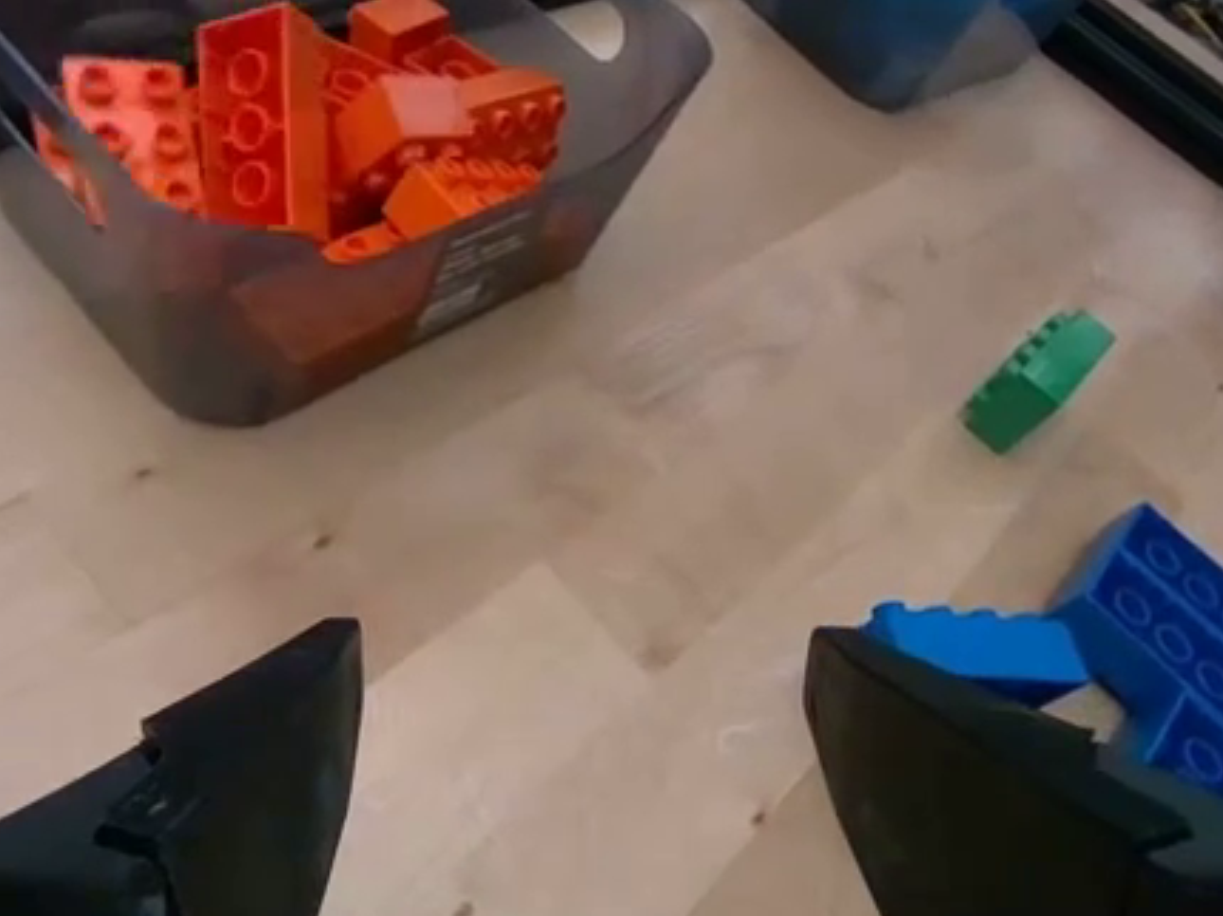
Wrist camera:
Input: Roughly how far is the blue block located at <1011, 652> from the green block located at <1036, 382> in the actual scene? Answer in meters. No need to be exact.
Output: Roughly 0.12 m in a straight line.
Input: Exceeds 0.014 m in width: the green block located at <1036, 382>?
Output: Yes.
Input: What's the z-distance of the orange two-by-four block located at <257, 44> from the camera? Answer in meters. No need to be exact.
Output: Depth: 0.26 m.
